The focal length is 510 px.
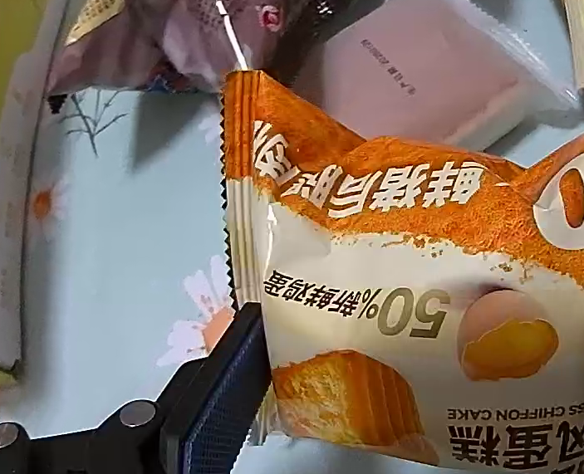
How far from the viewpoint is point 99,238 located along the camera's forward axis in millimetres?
221

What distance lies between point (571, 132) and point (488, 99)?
4.0 centimetres

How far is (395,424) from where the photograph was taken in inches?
3.50

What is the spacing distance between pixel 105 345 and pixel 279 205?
0.447 ft

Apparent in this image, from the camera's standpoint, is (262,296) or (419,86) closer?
(262,296)

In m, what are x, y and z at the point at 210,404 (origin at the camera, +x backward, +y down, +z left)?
(-0.083, 0.028, 0.015)

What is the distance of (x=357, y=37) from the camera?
0.561ft

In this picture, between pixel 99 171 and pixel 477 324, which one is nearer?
pixel 477 324

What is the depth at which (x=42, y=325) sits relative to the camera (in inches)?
8.58

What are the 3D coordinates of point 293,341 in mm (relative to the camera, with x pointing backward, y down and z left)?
(-98, 20, 0)

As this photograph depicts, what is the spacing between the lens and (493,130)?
0.527 feet

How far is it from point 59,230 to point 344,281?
18.8 cm

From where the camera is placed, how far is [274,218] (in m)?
0.10

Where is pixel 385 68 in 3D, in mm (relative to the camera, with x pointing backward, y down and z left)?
(-162, -56, -30)

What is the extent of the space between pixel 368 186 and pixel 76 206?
0.18m

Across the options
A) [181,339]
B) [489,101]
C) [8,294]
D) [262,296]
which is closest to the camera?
[262,296]

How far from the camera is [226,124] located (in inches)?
4.75

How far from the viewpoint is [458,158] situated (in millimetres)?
92

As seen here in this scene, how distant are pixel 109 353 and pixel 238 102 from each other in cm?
13.1

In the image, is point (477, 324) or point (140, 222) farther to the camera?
point (140, 222)

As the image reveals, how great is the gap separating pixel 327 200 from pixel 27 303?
19.0 centimetres

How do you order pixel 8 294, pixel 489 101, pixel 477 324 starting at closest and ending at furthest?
pixel 477 324
pixel 489 101
pixel 8 294

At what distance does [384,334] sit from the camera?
0.09m
